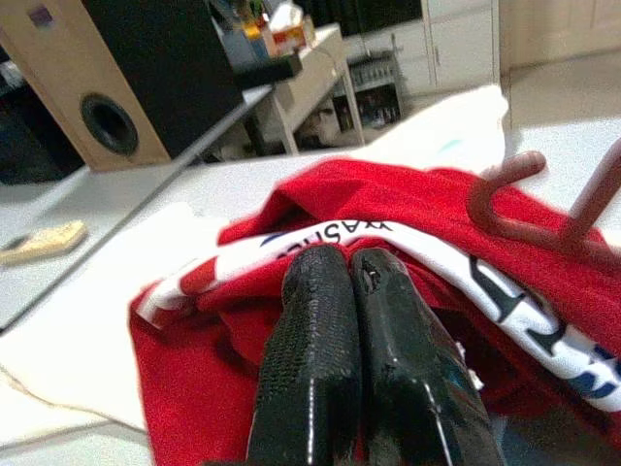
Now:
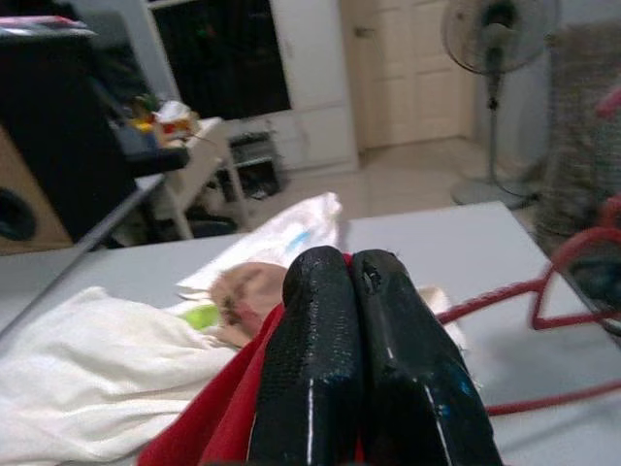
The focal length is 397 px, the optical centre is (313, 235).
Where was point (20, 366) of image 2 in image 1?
[89, 292]
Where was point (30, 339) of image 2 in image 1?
[105, 261]
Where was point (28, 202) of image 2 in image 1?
[124, 110]
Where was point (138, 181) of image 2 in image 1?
[244, 93]
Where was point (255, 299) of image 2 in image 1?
hidden
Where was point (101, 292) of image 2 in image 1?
[186, 212]
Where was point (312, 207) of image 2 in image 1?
[467, 106]
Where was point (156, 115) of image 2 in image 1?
[266, 19]
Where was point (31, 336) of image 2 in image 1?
[107, 258]
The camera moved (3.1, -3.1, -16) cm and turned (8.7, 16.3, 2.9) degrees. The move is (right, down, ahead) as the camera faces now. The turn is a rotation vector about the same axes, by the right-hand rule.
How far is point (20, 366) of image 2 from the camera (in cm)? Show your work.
In image 1: (89, 292)
Lens distortion: small
With the camera's turn undone = (89, 292) rotated by (-8.7, -16.3, -2.9) degrees = (-104, 397)
Shift in x = -104 - 20 = -124 px
Pixels from centre = -104 - 313 = -417 px
Depth = (focal length * move right - pixels from centre * move ahead) / shift = (397 * 3.1 - (-417) * (-16)) / (-124) = (1230.7 - 6672) / (-124) = -5441.3 / (-124) = 43.9 cm
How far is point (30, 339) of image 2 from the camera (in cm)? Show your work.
In image 1: (105, 261)
Lens distortion: small
With the camera's turn undone = (105, 261) rotated by (-8.7, -16.3, -2.9) degrees = (-75, 353)
Shift in x = -75 - 30 = -105 px
Pixels from centre = -75 - 313 = -388 px
Depth = (focal length * move right - pixels from centre * move ahead) / shift = (397 * 3.1 - (-388) * (-16)) / (-105) = (1230.7 - 6208) / (-105) = -4977.3 / (-105) = 47.4 cm
